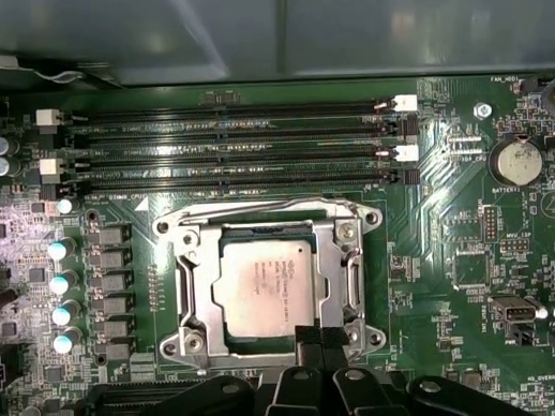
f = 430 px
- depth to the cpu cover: 19 cm
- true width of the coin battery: 2 cm
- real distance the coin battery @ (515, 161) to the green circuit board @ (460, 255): 5 cm
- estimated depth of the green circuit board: 19 cm
